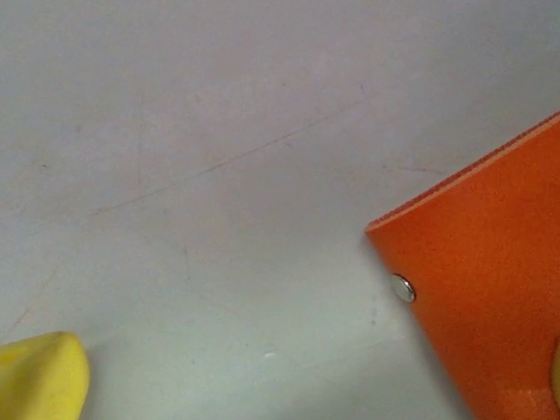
Operator: How much distance separates the camera from the point at [533, 10]? Answer in a sentence.
Robot: It's about 9.8 cm away.
Operator: Find the distance between the point at [52, 30] and the camera. Answer in a sentence.
Robot: That's 10.3 cm.
Operator: Depth to the point at [92, 179], please. Tell me briefly.
Robot: Somewhere near 10.4 cm.
